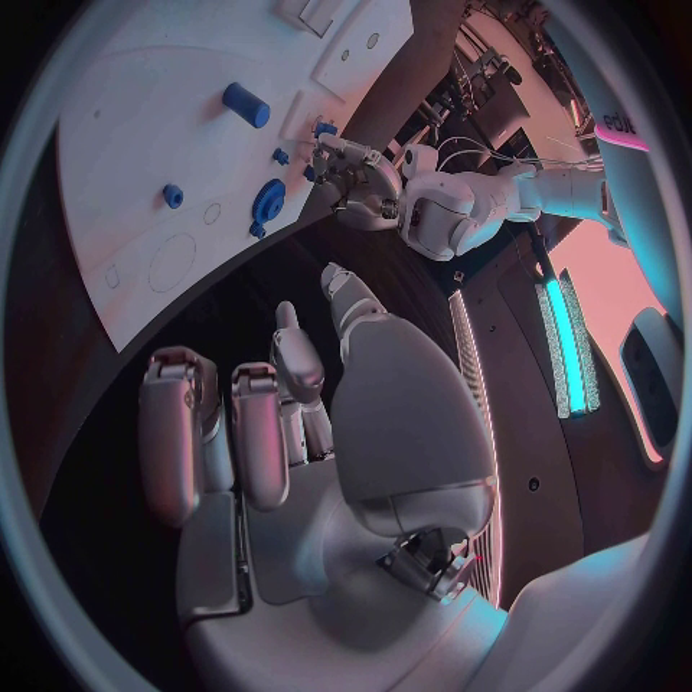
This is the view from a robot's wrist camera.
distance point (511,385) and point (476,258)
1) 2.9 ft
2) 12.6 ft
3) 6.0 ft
3)
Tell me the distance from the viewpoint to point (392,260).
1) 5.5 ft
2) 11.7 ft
1)
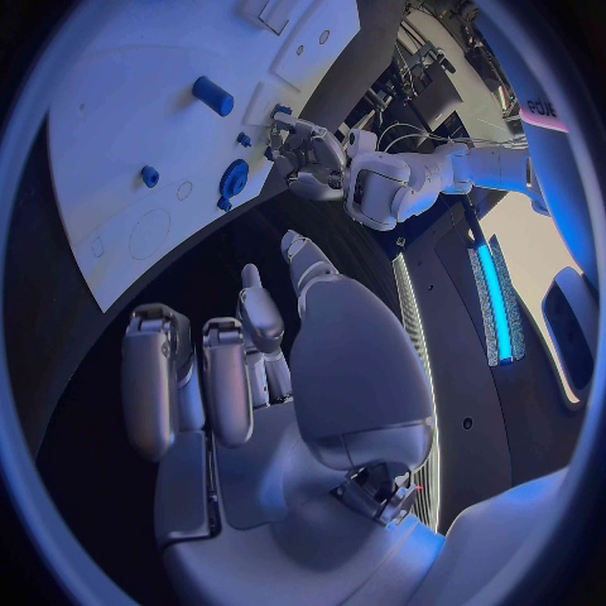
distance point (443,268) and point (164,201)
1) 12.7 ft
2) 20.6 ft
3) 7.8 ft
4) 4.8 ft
3)
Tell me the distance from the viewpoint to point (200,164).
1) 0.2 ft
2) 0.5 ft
2)
